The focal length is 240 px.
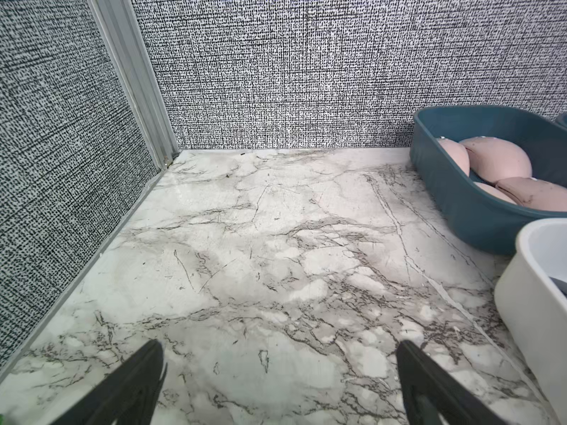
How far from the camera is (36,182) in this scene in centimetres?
26.4

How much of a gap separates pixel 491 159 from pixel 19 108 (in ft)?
1.870

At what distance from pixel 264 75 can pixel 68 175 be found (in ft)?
1.074

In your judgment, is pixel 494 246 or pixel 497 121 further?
pixel 497 121

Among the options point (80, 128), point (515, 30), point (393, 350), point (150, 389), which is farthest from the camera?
point (515, 30)

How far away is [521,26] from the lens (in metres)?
0.361

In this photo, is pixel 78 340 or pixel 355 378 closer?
pixel 355 378

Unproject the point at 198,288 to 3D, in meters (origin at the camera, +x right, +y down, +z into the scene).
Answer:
(-0.084, 0.071, 0.230)

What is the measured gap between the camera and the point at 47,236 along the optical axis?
274 mm

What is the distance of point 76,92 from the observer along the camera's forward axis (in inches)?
12.32

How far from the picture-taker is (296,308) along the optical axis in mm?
213

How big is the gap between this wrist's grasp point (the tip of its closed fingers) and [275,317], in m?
0.118

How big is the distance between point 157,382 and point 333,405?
126 millimetres

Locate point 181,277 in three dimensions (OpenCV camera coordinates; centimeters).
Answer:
(-10.5, 6.3, 23.9)

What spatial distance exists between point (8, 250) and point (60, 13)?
275 millimetres

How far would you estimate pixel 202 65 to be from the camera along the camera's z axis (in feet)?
1.352

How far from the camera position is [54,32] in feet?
0.932

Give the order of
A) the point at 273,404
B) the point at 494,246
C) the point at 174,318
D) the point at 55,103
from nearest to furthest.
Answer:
the point at 273,404, the point at 174,318, the point at 494,246, the point at 55,103

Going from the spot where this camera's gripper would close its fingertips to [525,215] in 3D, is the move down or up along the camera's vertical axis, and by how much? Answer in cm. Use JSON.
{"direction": "up", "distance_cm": 5.0}

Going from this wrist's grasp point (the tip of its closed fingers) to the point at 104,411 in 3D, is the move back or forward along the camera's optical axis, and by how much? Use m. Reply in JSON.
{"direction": "back", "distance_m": 0.032}

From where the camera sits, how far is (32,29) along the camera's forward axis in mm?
260

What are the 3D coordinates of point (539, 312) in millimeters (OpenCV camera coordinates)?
(168, 61, 162)

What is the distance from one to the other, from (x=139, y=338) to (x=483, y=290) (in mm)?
308

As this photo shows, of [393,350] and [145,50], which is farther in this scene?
[145,50]

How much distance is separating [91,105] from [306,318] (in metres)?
0.401

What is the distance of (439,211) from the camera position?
0.301m

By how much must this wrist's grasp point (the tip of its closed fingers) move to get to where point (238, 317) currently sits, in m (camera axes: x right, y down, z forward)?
(-0.036, 0.035, 0.113)
